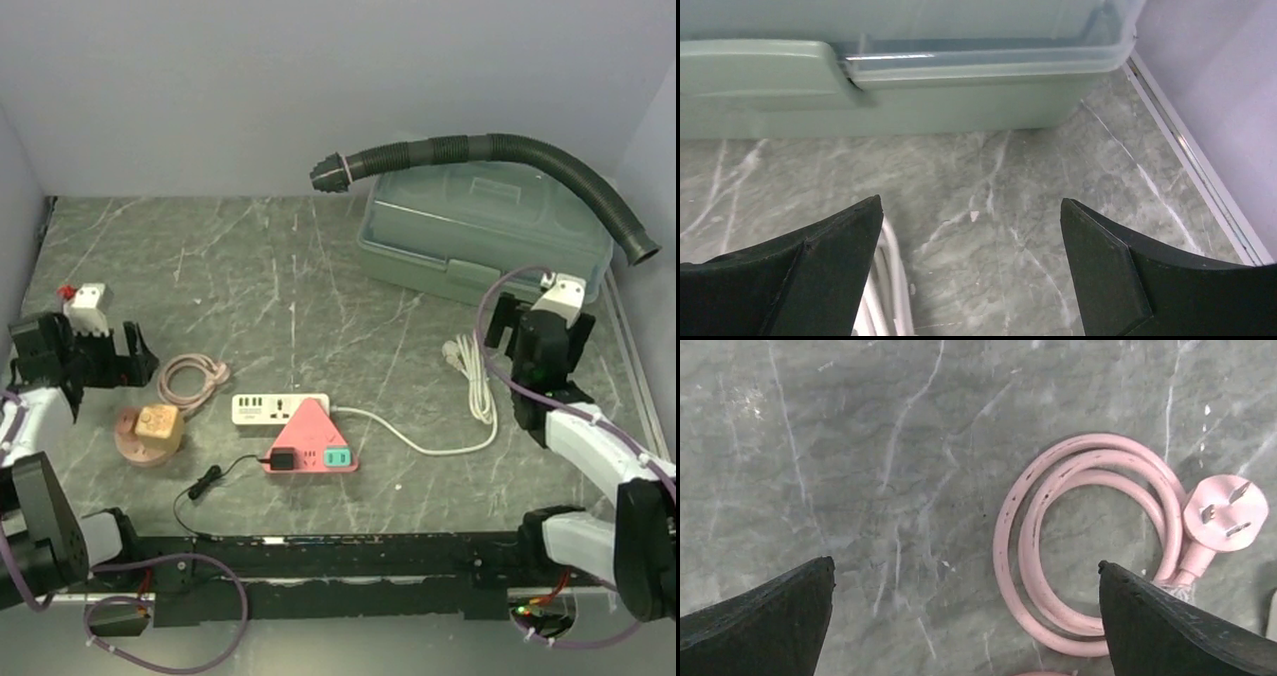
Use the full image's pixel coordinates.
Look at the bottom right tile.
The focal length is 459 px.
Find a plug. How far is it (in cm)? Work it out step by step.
Position in the image: (1226, 511)
Edges: (1191, 491), (1229, 551)
Span in the image = √((1229 − 1191)² + (551 − 491)²) = 71 px
Actual span ≈ 3.2 cm
Depth = focal length × actual span / span in the image = 459 × 3.2 / 71 = 20.7 cm
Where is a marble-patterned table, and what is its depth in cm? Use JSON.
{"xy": [695, 418], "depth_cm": 19.4}
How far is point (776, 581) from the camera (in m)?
0.119
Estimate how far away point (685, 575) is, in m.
0.190
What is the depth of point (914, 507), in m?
0.212
